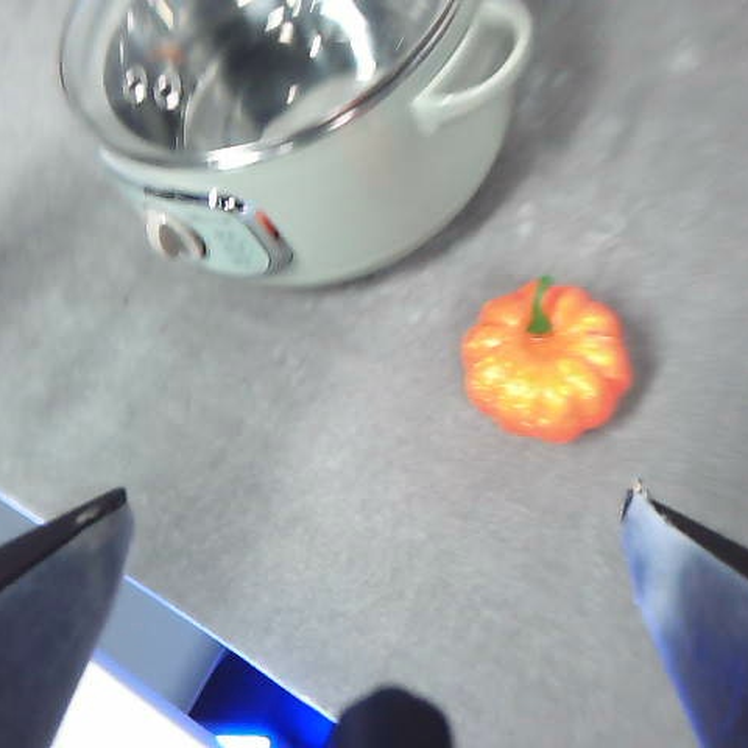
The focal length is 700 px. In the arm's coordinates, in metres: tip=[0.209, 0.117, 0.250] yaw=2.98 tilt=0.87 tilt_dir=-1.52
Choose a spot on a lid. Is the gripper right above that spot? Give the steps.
Lid: pixel (220, 84)
Going straight down, the gripper lands at: (496, 644)
Offset right in the image ≈ -0.159 m
Offset up in the image ≈ 0.360 m
Image right, in the arm's axes = (cos(yaw), sin(yaw)) = (cos(2.98), sin(2.98)) = (-0.987, 0.161)
Image up, in the arm's axes = (-sin(yaw), cos(yaw)) = (-0.161, -0.987)
Move = offset right * image right + offset up * image up = -0.159 * (-0.987, 0.161) + 0.360 * (-0.161, -0.987) = (0.099, -0.381) m
Goal = tip + move = (0.209, 0.117) + (0.099, -0.381) = (0.308, -0.264) m
Distance to move = sqrt(0.099^2 + (-0.381)^2) = 0.394 m
Lined up (within 0.02 m)? 0.394 >= 0.02, so no
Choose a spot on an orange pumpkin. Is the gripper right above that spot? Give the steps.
Orange pumpkin: pixel (546, 362)
Going straight down, the gripper lands at: (496, 644)
Offset right in the image ≈ 0.037 m
Offset up in the image ≈ 0.121 m
Image right, in the arm's axes = (cos(yaw), sin(yaw)) = (cos(2.98), sin(2.98)) = (-0.987, 0.161)
Image up, in the arm's axes = (-sin(yaw), cos(yaw)) = (-0.161, -0.987)
Move = offset right * image right + offset up * image up = 0.037 * (-0.987, 0.161) + 0.121 * (-0.161, -0.987) = (-0.056, -0.113) m
Goal = tip + move = (0.209, 0.117) + (-0.056, -0.113) = (0.153, 0.004) m
Distance to move = sqrt((-0.056)^2 + (-0.113)^2) = 0.126 m
Lined up (within 0.02 m)? 0.126 >= 0.02, so no
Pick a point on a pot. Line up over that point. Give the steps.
Pot: pixel (293, 141)
Going straight down, the gripper lands at: (496, 644)
Offset right in the image ≈ -0.066 m
Offset up in the image ≈ 0.204 m
Image right, in the arm's axes = (cos(yaw), sin(yaw)) = (cos(2.98), sin(2.98)) = (-0.987, 0.161)
Image up, in the arm's axes = (-sin(yaw), cos(yaw)) = (-0.161, -0.987)
Move = offset right * image right + offset up * image up = -0.066 * (-0.987, 0.161) + 0.204 * (-0.161, -0.987) = (0.032, -0.212) m
Goal = tip + move = (0.209, 0.117) + (0.032, -0.212) = (0.241, -0.095) m
Distance to move = sqrt(0.032^2 + (-0.212)^2) = 0.214 m
Lined up before moving (within 0.02 m)? 0.214 >= 0.02, so no
